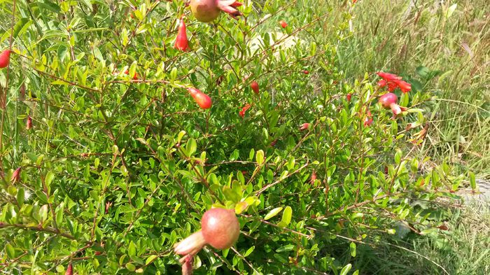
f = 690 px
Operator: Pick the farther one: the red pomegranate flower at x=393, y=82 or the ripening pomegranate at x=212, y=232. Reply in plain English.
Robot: Of the red pomegranate flower at x=393, y=82 and the ripening pomegranate at x=212, y=232, the more distant from the viewpoint is the red pomegranate flower.
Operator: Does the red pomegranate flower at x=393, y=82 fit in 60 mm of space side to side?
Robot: yes
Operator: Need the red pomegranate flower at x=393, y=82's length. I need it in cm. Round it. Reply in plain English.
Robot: Tip to tip, the red pomegranate flower at x=393, y=82 measures about 6 cm.
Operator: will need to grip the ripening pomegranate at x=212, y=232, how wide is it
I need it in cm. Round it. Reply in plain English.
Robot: Measured across, the ripening pomegranate at x=212, y=232 comes to 3 cm.
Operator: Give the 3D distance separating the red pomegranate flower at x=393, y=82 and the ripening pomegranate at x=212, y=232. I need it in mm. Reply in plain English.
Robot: The real-world distance between the red pomegranate flower at x=393, y=82 and the ripening pomegranate at x=212, y=232 is approximately 481 mm.
